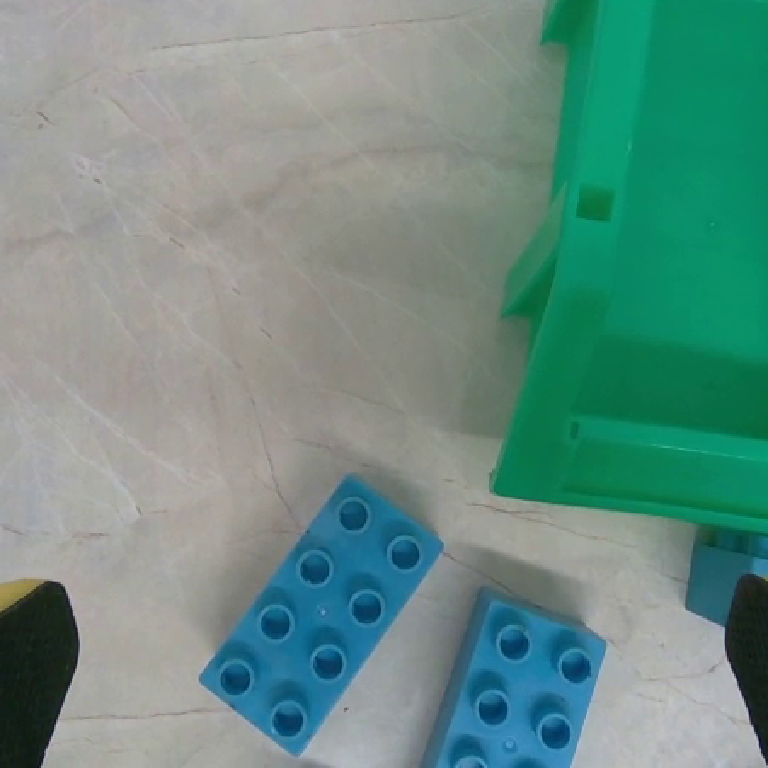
If x were measured rightward from the left edge, which of the green container at pixel column 729, row 283 and the image centre would have the higher x, the centre or the object?
=> the object
To check whether a tray fits between them, you run a ruler from the blue lego at pixel column 334, row 596 toward the blue brick at pixel column 724, row 554. Which way in the picture does it point, right or left?
=> right
